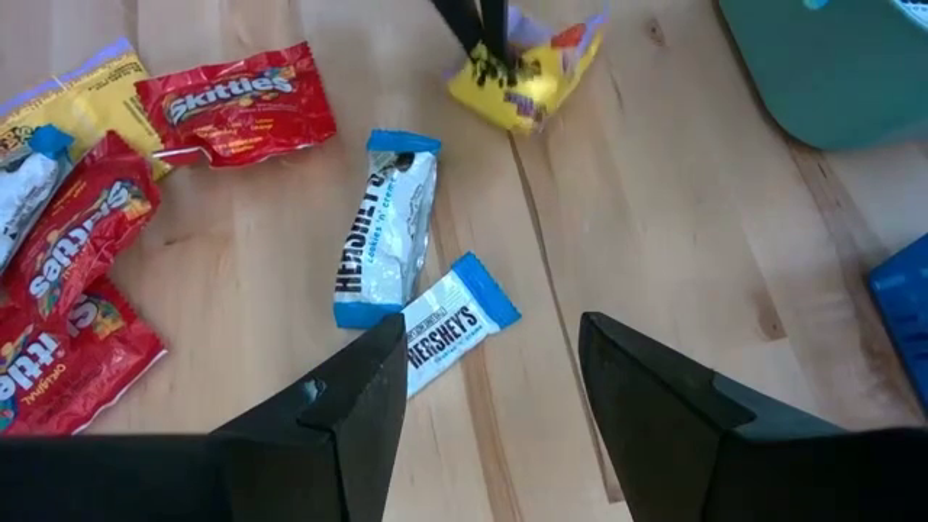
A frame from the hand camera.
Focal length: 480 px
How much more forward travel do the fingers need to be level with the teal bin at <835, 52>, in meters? 0.081 meters.
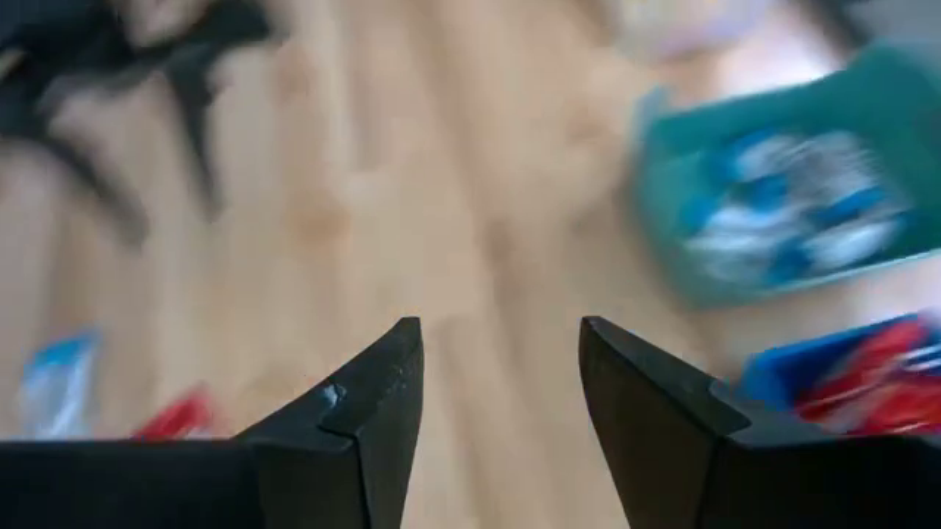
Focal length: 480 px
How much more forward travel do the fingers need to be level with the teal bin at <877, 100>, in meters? 0.241 meters.
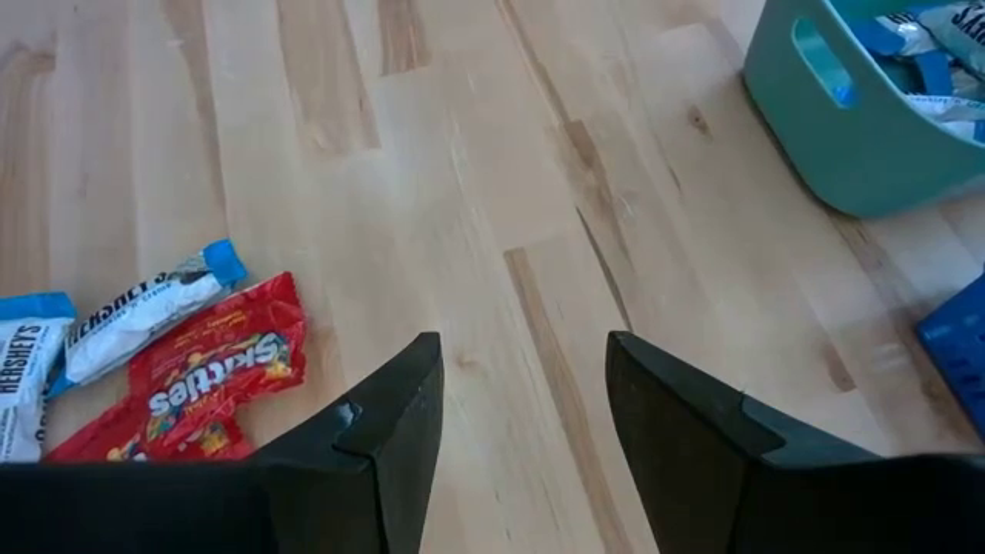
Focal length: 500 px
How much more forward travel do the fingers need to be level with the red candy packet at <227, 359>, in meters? 0.091 meters.
